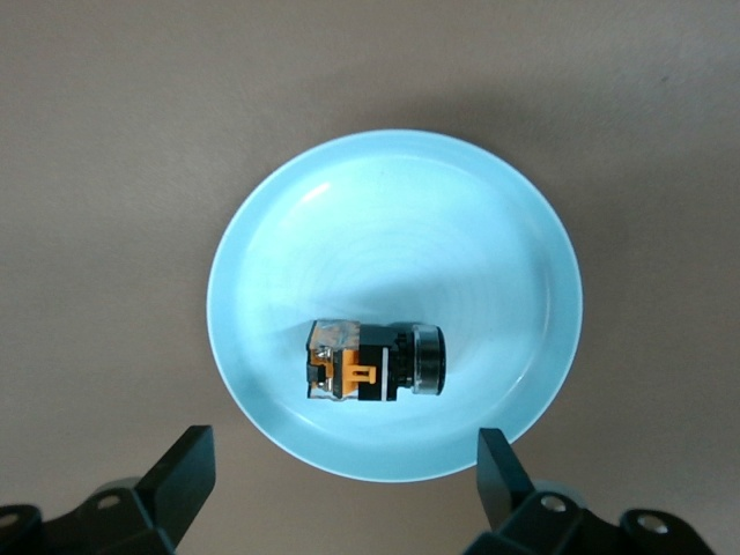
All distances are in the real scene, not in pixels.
Query: how far between point (184, 398) and point (257, 335)
Tell me briefly.
Result: 64 mm or so.
Query: Distance of point (538, 497) from camera < 70 mm? Return a boolean.
Result: false
Query: Which would the camera see as farther away: point (184, 398) or point (396, 97)? Tell me briefly.
Result: Point (184, 398) is further away.
Query: What's the depth to point (257, 511)? Tell me briefly.
Result: The depth is 275 mm.
